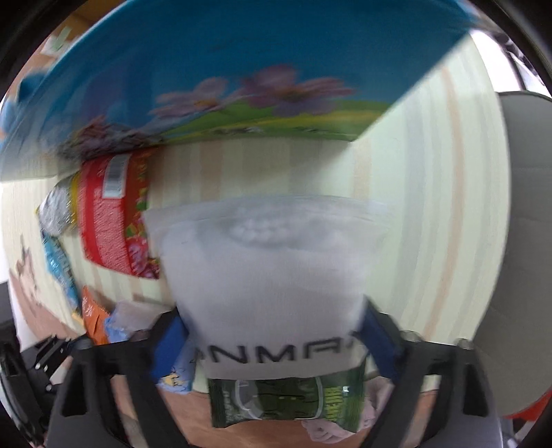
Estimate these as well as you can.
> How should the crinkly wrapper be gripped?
Gently, by an edge, without tearing it.
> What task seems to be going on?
Picking up or sorting packaging and wrappers.
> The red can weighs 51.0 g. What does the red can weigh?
51.0 g
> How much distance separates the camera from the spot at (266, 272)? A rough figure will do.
Approximately 88 millimeters.
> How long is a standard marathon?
A standard marathon is about 42.2 kilometres long.
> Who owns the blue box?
Can't tell from the photo.
